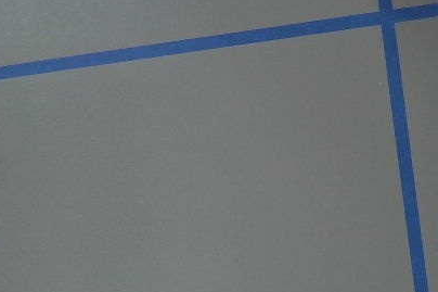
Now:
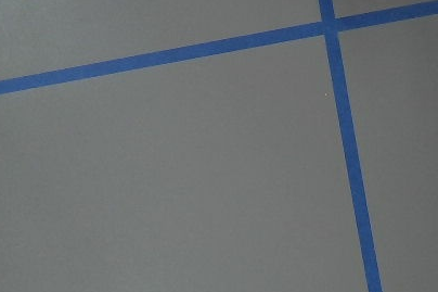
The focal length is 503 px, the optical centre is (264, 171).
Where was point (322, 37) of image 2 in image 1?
[379, 27]
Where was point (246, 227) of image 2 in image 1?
[295, 212]
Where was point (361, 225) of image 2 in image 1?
[409, 214]
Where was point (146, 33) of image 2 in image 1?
[205, 17]
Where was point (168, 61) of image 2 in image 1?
[225, 45]
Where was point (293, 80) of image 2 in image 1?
[348, 69]
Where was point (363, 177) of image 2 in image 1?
[413, 167]
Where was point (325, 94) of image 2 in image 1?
[379, 84]
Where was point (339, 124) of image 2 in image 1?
[392, 114]
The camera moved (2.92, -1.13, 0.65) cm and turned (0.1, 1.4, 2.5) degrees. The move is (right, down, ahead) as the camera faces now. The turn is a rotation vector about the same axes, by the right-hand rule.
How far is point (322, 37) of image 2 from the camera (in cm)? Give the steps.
Same point in image 1: (379, 27)
Lens distortion: small
Corrected for the turn = (379, 27) rotated by (-0.1, -1.4, -2.5) degrees = (360, 24)
Disparity in x = 360 - 322 = 38 px
Pixels from centre = 360 - 264 = 96 px
Depth = (focal length * move right - pixels from centre * move ahead) / disparity = (503 * 2.92 - 96 * 0.65) / 38 = (1468.76 - 62.4) / 38 = 1406.36 / 38 = 37.0 cm
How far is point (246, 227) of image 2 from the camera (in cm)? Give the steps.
Same point in image 1: (295, 212)
Lens distortion: small
Corrected for the turn = (295, 212) rotated by (-0.1, -1.4, -2.5) degrees = (284, 212)
Disparity in x = 284 - 246 = 38 px
Pixels from centre = 284 - 264 = 20 px
Depth = (focal length * move right - pixels from centre * move ahead) / disparity = (503 * 2.92 - 20 * 0.65) / 38 = (1468.76 - 13) / 38 = 1455.76 / 38 = 38.3 cm
